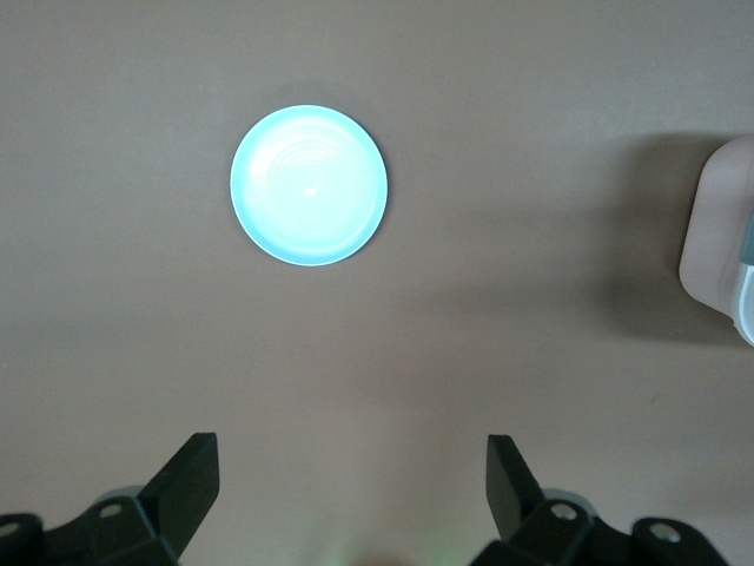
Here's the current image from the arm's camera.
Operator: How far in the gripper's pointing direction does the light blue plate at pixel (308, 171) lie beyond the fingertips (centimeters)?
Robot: around 39.5 centimeters
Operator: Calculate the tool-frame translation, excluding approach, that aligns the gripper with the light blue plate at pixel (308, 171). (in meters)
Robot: left 0.077 meters, then up 0.167 meters
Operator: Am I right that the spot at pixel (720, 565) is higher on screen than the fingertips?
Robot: no
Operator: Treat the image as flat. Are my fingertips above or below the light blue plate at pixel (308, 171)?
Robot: below
